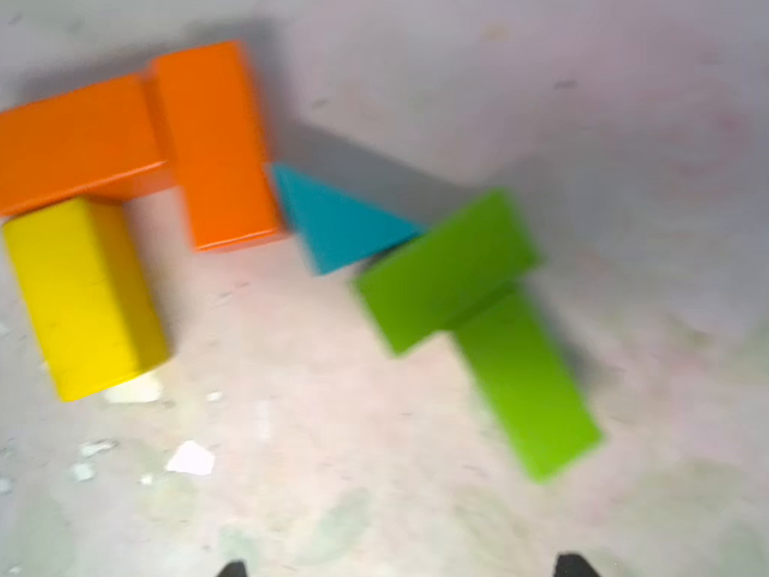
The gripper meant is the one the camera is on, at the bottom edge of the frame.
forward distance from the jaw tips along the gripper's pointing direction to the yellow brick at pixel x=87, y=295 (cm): 8.7
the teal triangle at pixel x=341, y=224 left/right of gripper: left
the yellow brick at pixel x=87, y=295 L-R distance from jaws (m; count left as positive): +0.102
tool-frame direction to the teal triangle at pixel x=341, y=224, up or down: up
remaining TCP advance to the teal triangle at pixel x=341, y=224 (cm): 9.8
